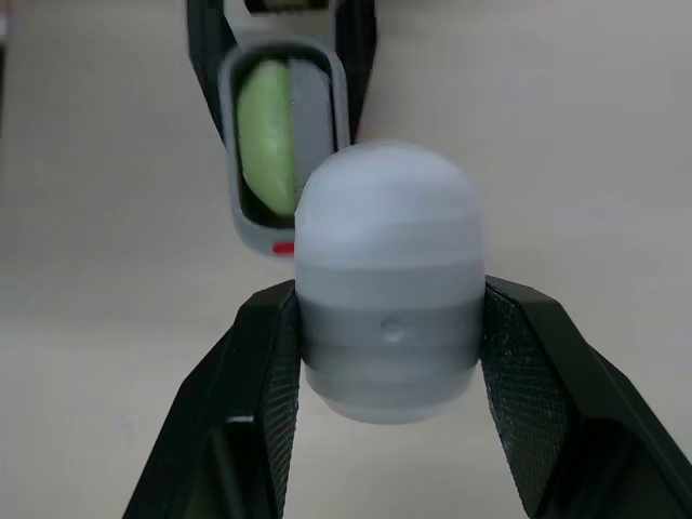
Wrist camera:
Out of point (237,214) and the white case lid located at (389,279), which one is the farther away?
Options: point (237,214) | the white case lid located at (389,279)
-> point (237,214)
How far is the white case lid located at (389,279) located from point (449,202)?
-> 0.8 inches
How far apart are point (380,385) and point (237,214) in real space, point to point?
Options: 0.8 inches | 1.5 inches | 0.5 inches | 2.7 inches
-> 2.7 inches
